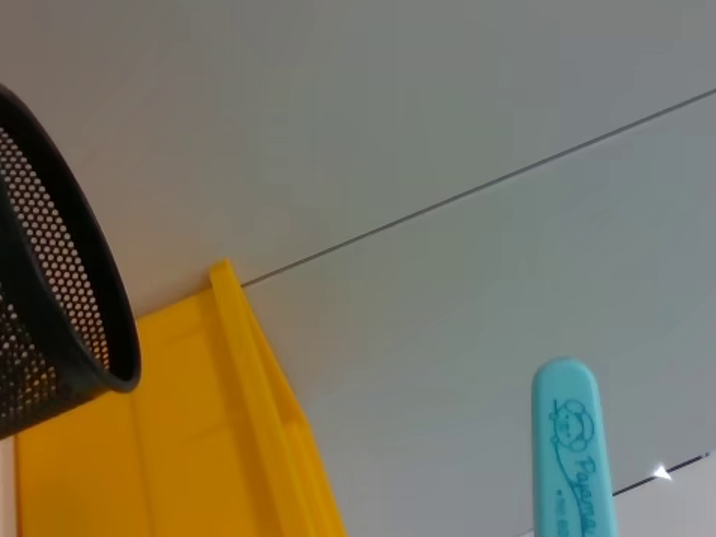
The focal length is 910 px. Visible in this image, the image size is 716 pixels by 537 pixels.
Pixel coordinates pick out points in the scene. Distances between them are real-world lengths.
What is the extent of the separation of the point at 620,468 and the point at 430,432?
214 millimetres

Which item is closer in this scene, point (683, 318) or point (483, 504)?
point (683, 318)

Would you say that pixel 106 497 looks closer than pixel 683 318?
Yes

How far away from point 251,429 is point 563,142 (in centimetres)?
22.4

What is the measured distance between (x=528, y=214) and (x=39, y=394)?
34.4 cm

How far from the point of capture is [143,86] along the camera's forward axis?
1.245 ft

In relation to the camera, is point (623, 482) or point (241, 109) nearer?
point (241, 109)

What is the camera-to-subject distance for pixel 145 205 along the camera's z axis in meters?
0.420

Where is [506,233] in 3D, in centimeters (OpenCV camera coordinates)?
(8.3, -1.9, 51.3)

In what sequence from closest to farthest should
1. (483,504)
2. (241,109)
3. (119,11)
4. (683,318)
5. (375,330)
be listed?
1. (119,11)
2. (241,109)
3. (375,330)
4. (683,318)
5. (483,504)

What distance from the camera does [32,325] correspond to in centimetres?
20.0

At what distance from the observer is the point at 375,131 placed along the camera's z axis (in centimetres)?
43.4

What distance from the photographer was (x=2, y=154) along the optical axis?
0.821ft

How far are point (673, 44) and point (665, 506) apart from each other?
0.442 m

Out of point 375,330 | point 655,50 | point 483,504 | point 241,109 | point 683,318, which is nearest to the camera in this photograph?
point 241,109

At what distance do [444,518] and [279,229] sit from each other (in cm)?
35.4

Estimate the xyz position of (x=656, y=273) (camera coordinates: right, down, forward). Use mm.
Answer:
(190, 3, 585)

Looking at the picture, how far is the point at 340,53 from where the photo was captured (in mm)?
399

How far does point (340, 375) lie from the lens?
0.552 m

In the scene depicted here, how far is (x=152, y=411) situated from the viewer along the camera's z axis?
0.408m

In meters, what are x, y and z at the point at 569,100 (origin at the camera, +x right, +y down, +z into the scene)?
(0.106, -0.085, 0.460)

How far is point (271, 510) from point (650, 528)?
0.499 meters

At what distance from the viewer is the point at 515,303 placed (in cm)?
55.9
